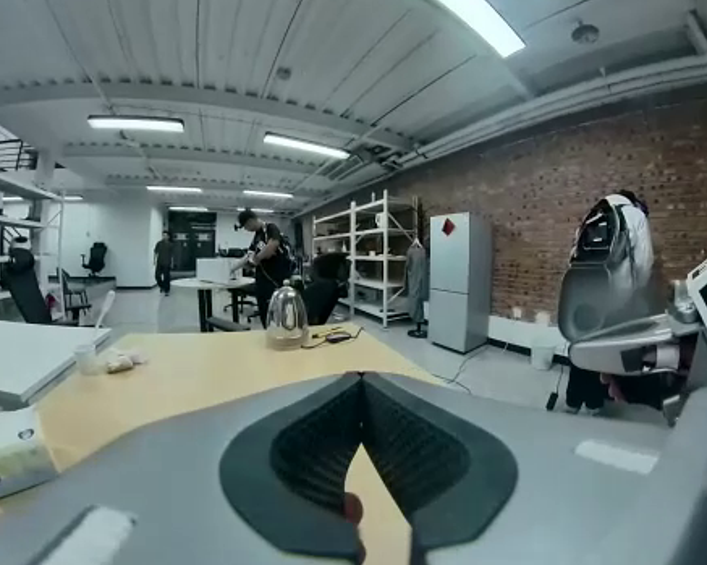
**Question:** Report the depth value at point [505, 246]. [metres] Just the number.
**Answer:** 2.471

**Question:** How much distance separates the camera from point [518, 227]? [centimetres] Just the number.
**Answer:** 231.4

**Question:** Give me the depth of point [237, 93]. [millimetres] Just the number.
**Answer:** 2036

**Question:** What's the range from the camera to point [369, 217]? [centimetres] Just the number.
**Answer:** 432.0

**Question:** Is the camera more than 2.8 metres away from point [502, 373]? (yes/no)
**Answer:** no

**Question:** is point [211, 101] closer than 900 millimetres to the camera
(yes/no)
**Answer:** no

